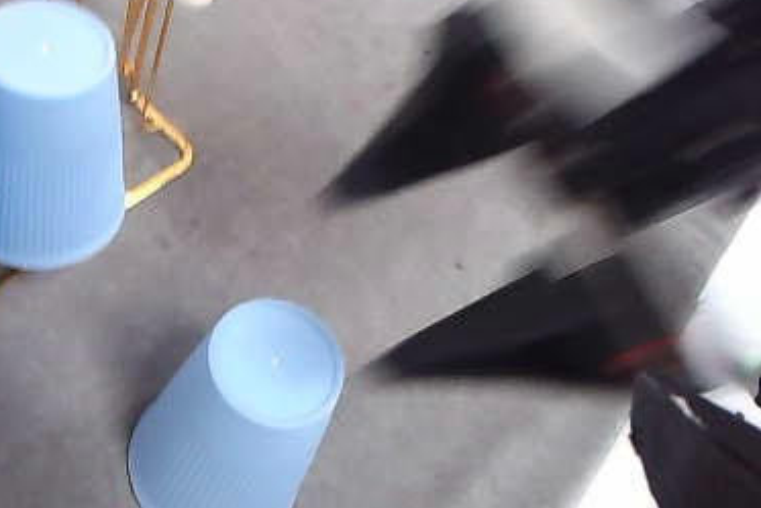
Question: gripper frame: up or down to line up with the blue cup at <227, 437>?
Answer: down

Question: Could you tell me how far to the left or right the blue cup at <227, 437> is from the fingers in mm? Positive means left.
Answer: 24

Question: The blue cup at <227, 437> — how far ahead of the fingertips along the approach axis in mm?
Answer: 199

